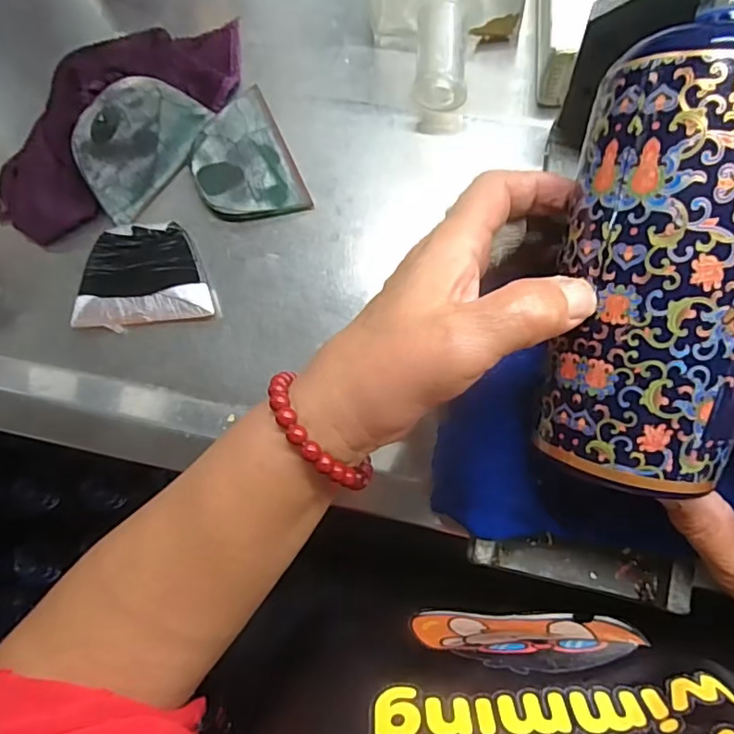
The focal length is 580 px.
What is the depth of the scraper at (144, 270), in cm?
34.8
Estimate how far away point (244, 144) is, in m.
0.343
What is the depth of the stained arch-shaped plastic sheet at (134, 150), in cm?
34.5
